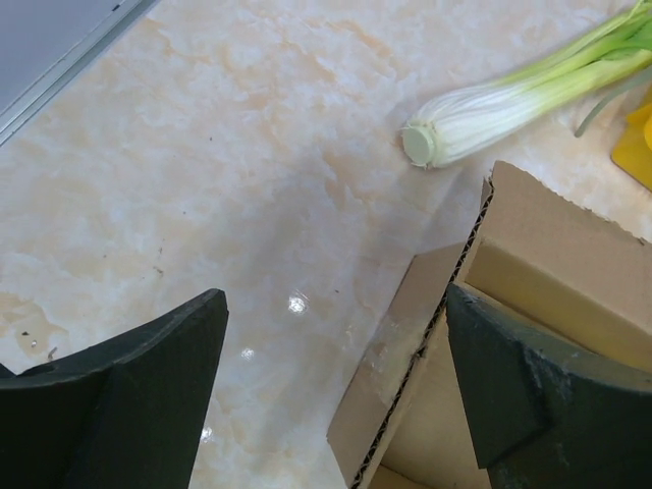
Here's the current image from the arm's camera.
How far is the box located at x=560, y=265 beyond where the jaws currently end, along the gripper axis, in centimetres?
6.4 cm
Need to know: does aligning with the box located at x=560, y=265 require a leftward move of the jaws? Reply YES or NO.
NO
